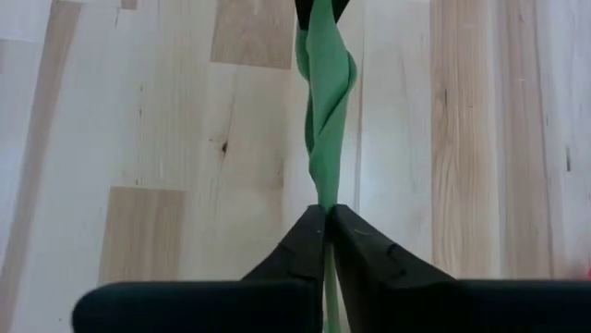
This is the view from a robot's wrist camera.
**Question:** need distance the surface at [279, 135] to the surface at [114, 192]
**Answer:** 92 mm

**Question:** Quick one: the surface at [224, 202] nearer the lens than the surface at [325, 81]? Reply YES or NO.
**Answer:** NO

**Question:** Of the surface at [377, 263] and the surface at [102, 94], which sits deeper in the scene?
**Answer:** the surface at [102, 94]

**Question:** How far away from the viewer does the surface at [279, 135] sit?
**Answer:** 169 mm

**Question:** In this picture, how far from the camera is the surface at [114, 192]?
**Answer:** 155 mm

